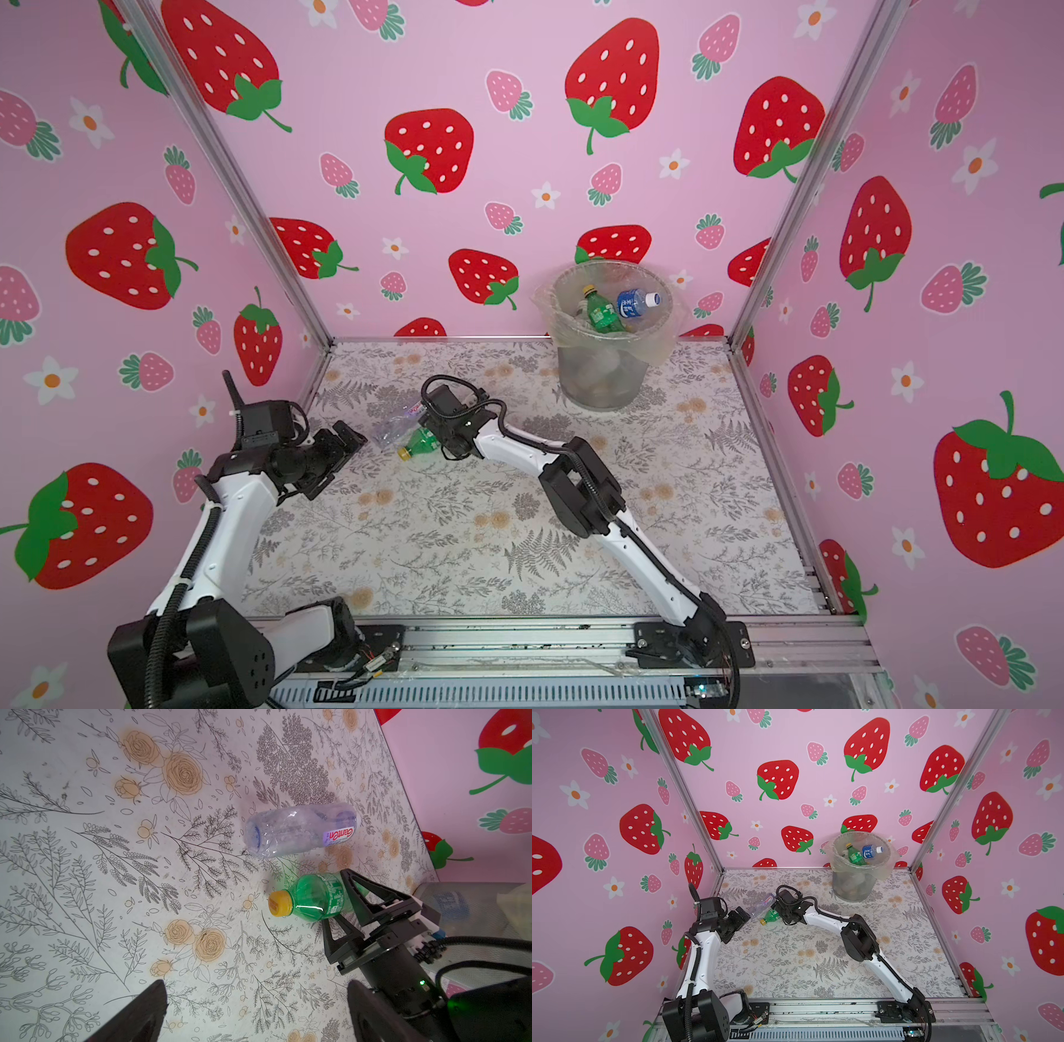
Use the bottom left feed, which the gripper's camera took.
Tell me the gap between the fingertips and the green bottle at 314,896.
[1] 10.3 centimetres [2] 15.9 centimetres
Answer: 2
